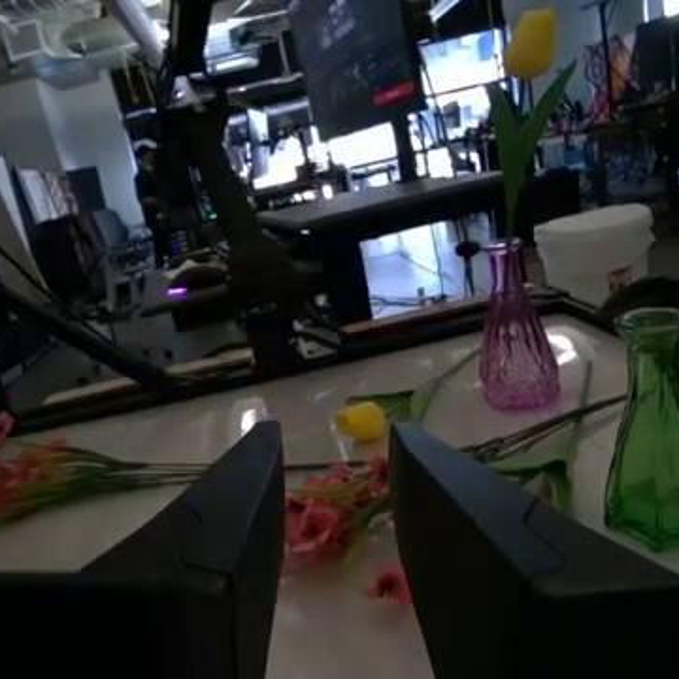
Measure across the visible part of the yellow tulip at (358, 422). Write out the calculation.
True span ≈ 4.2 cm
Opposite edges: (336, 427), (382, 418)
Span in the image = √((382 - 336)² + (427 - 418)²) = 47 px
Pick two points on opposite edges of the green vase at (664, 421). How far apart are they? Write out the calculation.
True span ≈ 13.4 cm
Opposite edges: (664, 310), (664, 549)
Span in the image = 549 - 310 = 239 px
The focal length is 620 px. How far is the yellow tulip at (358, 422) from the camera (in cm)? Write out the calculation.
Depth = focal length × true span / span in the image = 620 × 4.2 / 47 = 55.4 cm
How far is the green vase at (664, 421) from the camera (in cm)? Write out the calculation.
Depth = focal length × true span / span in the image = 620 × 13.4 / 239 = 34.8 cm
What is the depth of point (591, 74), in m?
4.538
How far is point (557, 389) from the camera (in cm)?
54.3
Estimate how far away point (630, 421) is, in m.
0.348
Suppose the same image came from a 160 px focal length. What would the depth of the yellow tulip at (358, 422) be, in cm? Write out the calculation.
Depth = focal length × true span / span in the image = 160 × 4.2 / 47 = 14.3 cm
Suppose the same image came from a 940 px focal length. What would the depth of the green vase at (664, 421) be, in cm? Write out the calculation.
Depth = focal length × true span / span in the image = 940 × 13.4 / 239 = 52.7 cm
